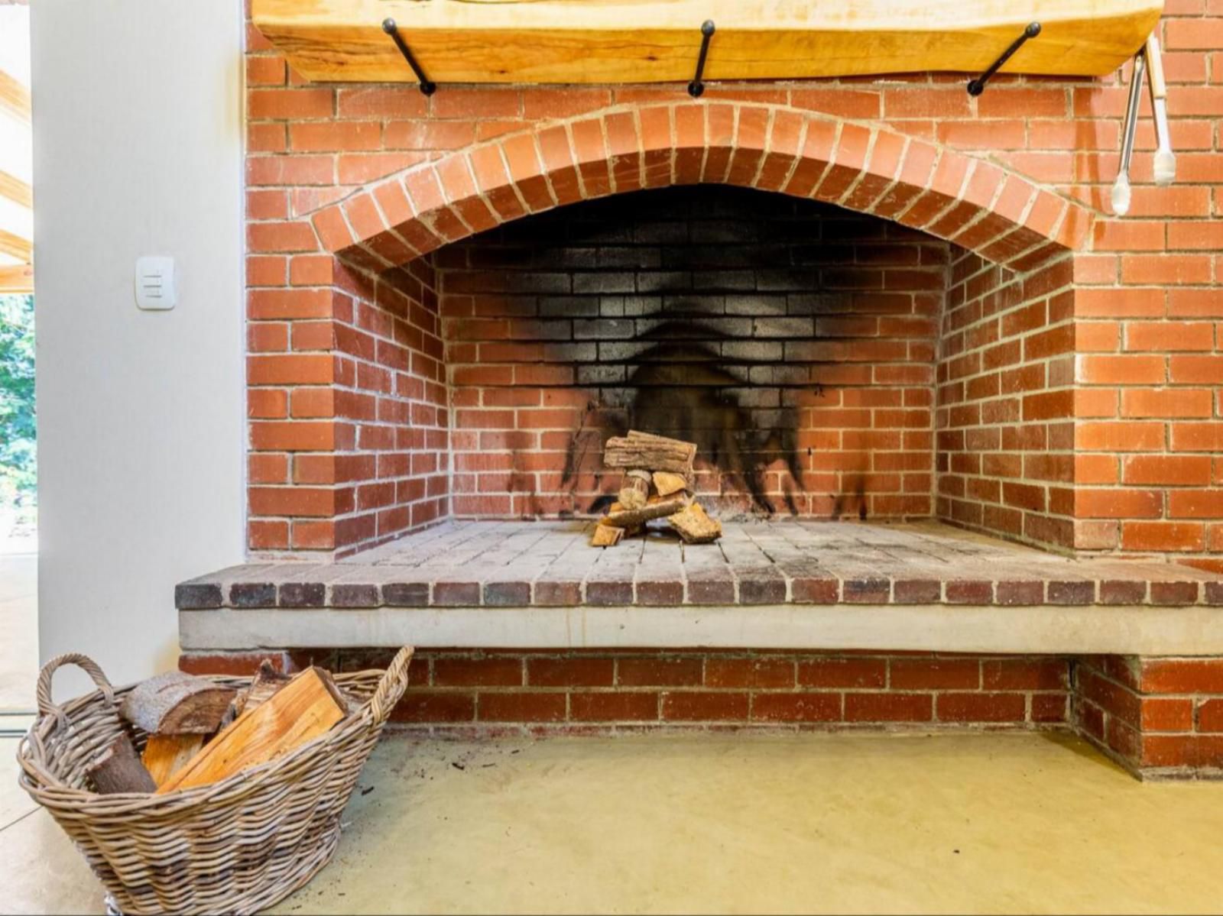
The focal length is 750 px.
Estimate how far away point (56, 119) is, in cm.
187.2
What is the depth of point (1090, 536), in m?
1.84
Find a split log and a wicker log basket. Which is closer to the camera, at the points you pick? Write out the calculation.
Split log: pixel (267, 732), depth ~ 143.6 cm
Wicker log basket: pixel (205, 820), depth ~ 125.0 cm
Compare the depths: 125.0 < 143.6
Closer to the camera: wicker log basket
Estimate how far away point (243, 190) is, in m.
1.88
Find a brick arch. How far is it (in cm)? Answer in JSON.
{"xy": [702, 156], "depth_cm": 190.8}
